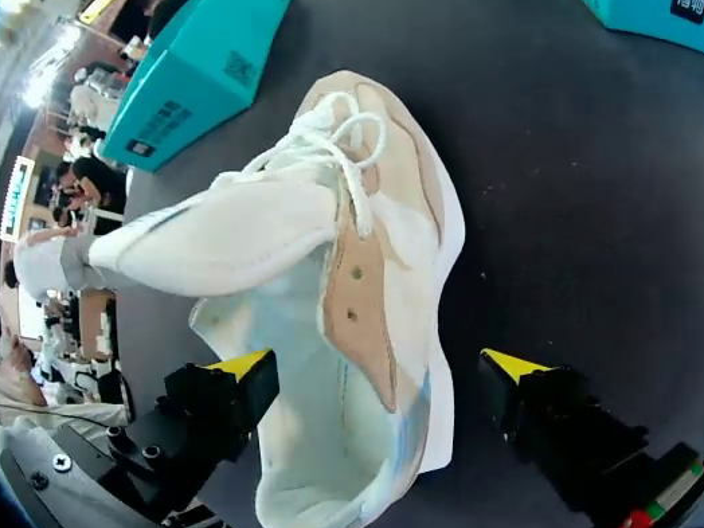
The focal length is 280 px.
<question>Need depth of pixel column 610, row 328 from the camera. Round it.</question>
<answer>~0.12 m</answer>
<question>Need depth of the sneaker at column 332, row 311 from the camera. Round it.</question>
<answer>~0.08 m</answer>
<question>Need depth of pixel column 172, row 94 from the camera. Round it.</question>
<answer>~0.26 m</answer>
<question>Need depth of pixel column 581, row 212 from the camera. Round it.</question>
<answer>~0.13 m</answer>
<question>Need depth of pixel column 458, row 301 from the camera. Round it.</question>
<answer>~0.17 m</answer>
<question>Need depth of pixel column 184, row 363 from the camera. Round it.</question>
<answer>~0.33 m</answer>
